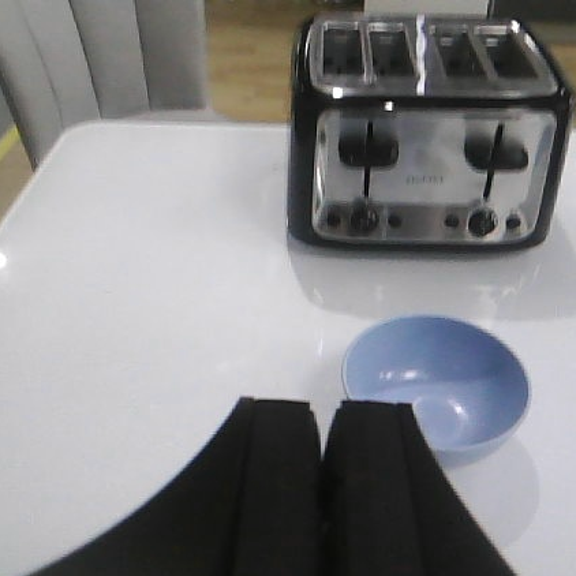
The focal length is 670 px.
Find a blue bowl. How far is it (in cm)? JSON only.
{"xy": [441, 365], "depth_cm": 54.2}
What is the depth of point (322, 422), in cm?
52.2
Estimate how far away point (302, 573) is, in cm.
7.5
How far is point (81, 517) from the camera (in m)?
0.46
